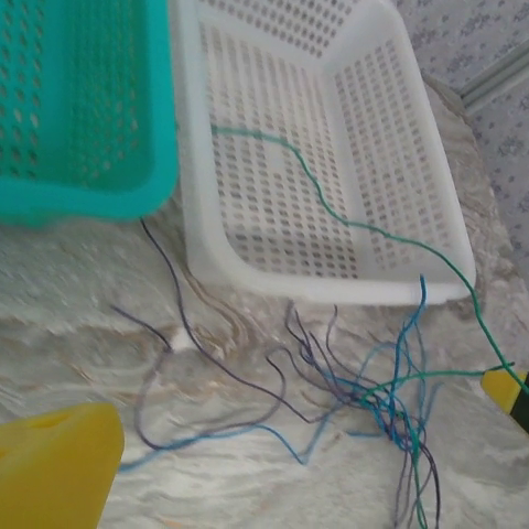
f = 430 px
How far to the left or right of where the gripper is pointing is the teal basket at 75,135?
left by 17.0cm
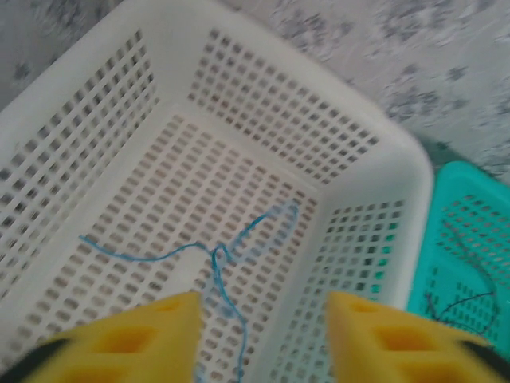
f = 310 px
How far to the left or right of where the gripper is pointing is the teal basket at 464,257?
right by 22.9cm
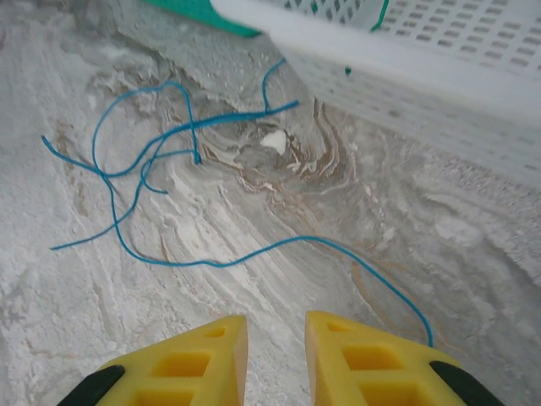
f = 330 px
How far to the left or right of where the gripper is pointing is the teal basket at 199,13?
left by 6.4cm
